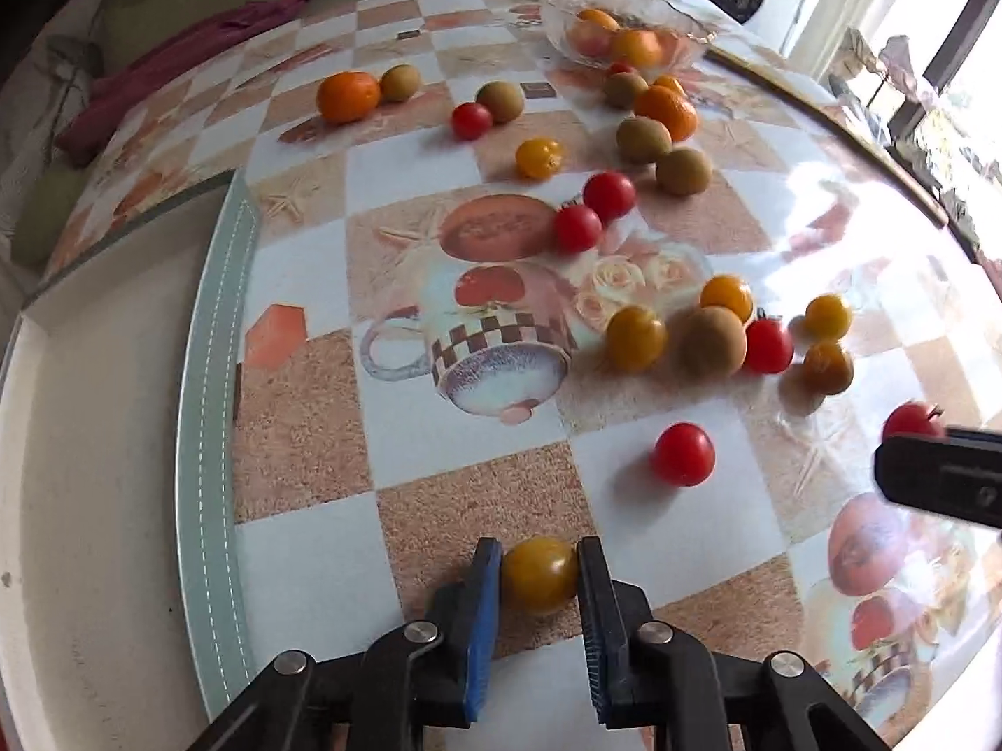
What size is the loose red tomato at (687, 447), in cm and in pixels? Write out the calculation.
Actual span ~ 2.1 cm
Endpoints: (671, 486), (697, 425)
Span in the image = sqrt((697 - 671)**2 + (486 - 425)**2) = 66 px
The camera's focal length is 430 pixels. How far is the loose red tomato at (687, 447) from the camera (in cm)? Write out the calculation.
Depth = focal length * actual span / span in the image = 430 * 2.1 / 66 = 13.7 cm
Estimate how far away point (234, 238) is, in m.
0.131
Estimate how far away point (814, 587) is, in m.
0.131
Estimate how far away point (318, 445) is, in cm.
13.5
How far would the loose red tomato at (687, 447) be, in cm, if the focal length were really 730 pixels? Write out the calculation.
Depth = focal length * actual span / span in the image = 730 * 2.1 / 66 = 23.2 cm
